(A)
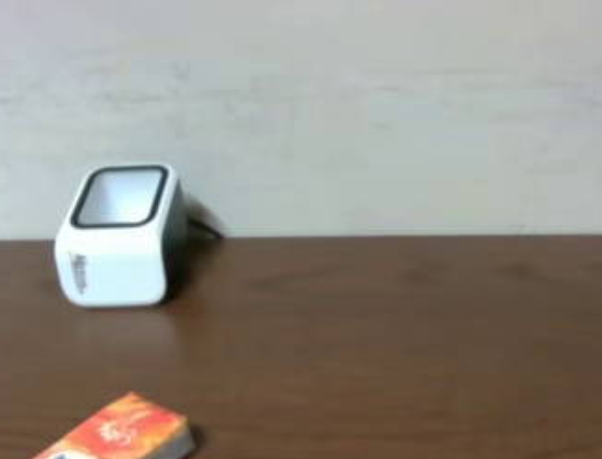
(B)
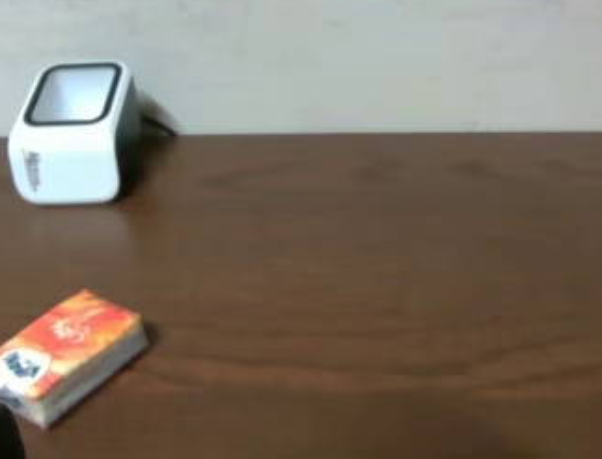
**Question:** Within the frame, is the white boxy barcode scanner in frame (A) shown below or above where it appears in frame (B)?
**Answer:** below

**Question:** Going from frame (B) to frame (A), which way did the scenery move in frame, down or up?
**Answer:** down

